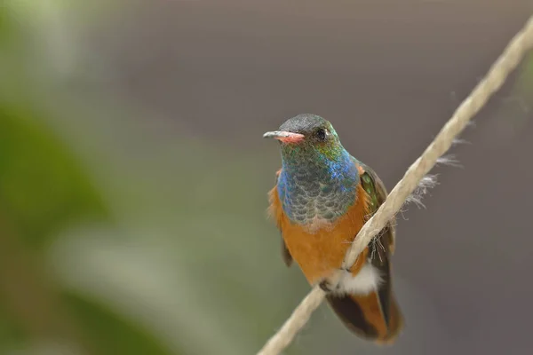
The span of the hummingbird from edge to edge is 39 millimetres.
